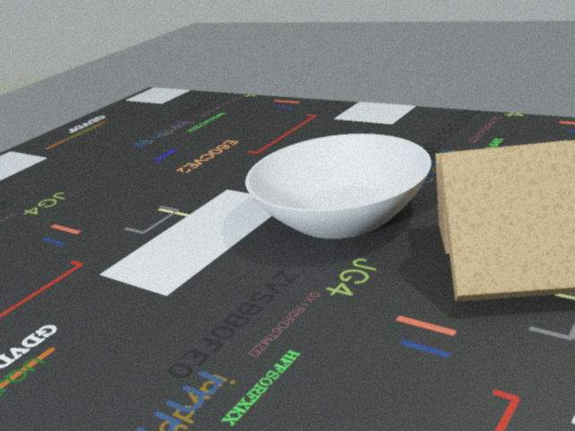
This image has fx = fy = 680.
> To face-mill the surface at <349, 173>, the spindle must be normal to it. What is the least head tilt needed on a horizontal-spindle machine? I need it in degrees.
44°
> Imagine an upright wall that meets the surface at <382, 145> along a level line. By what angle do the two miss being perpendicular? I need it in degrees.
62°
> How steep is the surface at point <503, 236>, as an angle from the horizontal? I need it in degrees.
45°
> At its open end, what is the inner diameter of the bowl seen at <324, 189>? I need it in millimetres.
148mm
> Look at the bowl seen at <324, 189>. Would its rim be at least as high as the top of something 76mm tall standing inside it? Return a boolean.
false
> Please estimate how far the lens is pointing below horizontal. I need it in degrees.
27°
